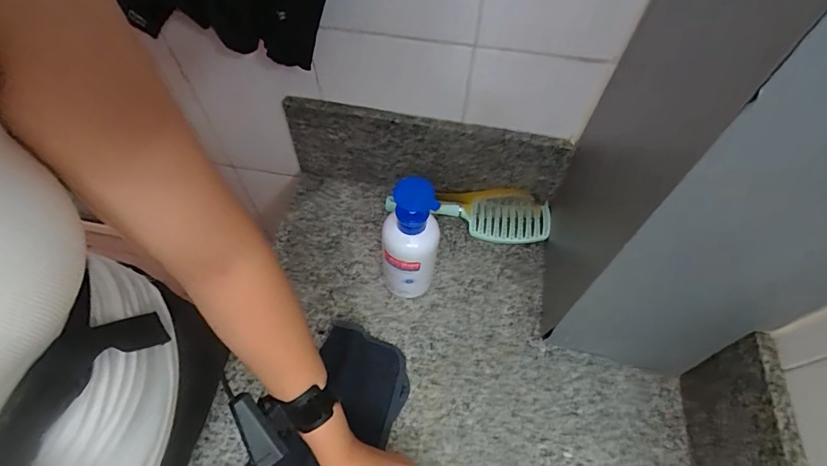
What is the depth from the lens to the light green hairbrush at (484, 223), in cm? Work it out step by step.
Edge pixels: (432, 214), (550, 214)
Actual size parallel to the image plane ≈ 18.3 cm
Size in pixels = 550 − 432 = 118 px
Focal length ≈ 430 px
Depth = focal length × actual size ÷ size in pixels = 430 × 18.3 ÷ 118 = 66.7 cm
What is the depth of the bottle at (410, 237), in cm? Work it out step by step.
Edge pixels: (410, 176), (410, 298)
Actual size parallel to the image plane ≈ 15.3 cm
Size in pixels = 298 − 176 = 122 px
Depth = focal length × actual size ÷ size in pixels = 430 × 15.3 ÷ 122 = 53.9 cm
